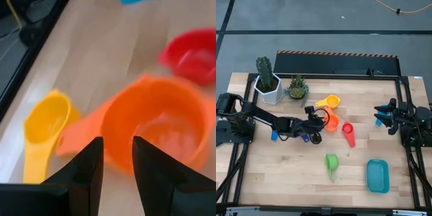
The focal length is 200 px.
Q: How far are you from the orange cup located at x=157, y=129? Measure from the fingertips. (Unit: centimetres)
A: 9
